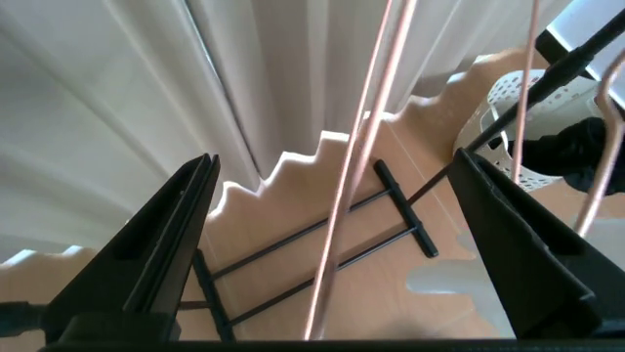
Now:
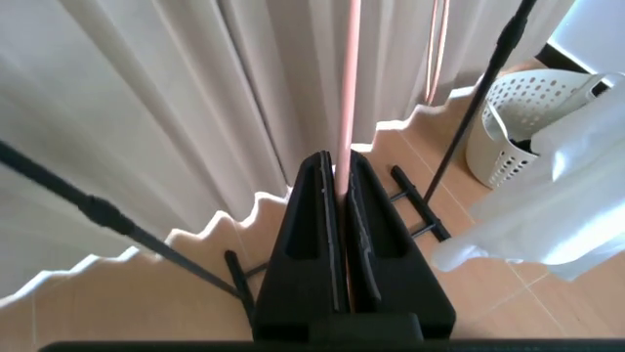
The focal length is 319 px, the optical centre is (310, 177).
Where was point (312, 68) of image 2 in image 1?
[299, 58]
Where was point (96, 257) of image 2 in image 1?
[32, 252]
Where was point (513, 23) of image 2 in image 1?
[570, 56]
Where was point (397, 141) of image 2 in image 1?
[385, 133]
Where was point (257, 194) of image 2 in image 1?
[225, 183]
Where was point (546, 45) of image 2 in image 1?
[544, 31]
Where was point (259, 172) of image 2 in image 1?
[229, 165]
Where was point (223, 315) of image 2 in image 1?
[187, 319]
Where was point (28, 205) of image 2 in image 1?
out of view
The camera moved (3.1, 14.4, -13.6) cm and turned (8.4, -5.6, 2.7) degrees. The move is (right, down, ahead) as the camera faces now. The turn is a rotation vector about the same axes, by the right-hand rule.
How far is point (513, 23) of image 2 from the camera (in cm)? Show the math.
Same point in image 1: (570, 56)
Lens distortion: small
With the camera's turn undone = (570, 56) rotated by (-8.4, 5.6, -2.7) degrees = (606, 86)
Parallax in x = 606 − 513 = 93 px
Pixels from centre = 606 − 310 = 296 px
Depth = (focal length × move right − pixels from centre × move ahead) ÷ parallax = (319 × 3.1 − 296 × (-13.6)) ÷ 93 = (988.9 − (-4025.6)) ÷ 93 = 5014.5 ÷ 93 = 53.9 cm
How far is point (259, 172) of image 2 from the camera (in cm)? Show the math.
Same point in image 1: (229, 165)
Lens distortion: small
With the camera's turn undone = (229, 165) rotated by (-8.4, 5.6, -2.7) degrees = (262, 215)
Parallax in y = 215 − 172 = 43 px
Pixels from centre = 215 − 177 = 38 px
Depth = (focal length × move down − pixels from centre × move ahead) ÷ parallax = (319 × 14.4 − 38 × (-13.6)) ÷ 43 = (4593.6 − (-516.8)) ÷ 43 = 5110.4 ÷ 43 = 118.8 cm
